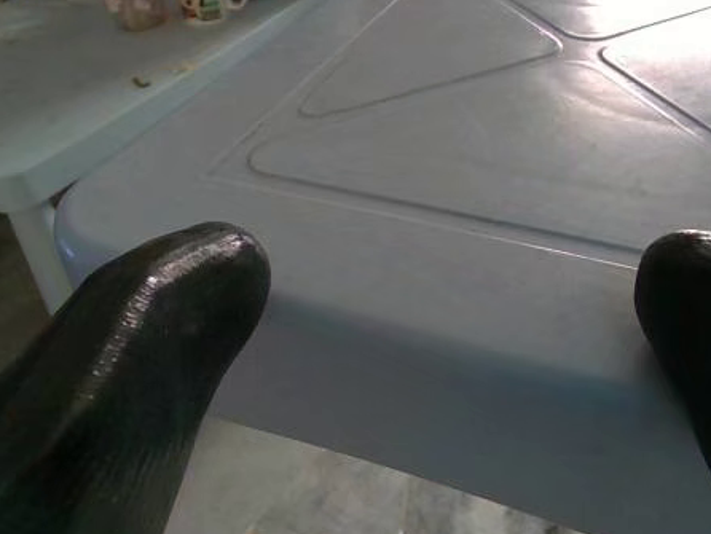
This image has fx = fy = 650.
- Less than 20 cm from the camera: is that where the point at (348, 195) is? Write 1 for yes and 0 for no.
- 1
- Less than 60 cm from the camera: is that where the point at (251, 528) is? Write 1 for yes and 0 for no.
- 0
- Less than 110 cm from the camera: is that where the point at (21, 174) is? Write 1 for yes and 0 for no.
- 1
- Less than 5 cm from the camera: is that where the point at (85, 239) is? Write 1 for yes and 0 for no.
- 0
- Less than 7 cm from the camera: is that where the point at (396, 123) is? Write 1 for yes and 0 for no.
- 0
- Less than 20 cm from the camera: is that where the point at (252, 164) is? Write 1 for yes and 0 for no.
- 1
- What's the distance between the point at (357, 437) and the point at (21, 174)?
- 65.6 cm
- What is the depth value of the point at (357, 437)?
- 11.7 cm, roughly.
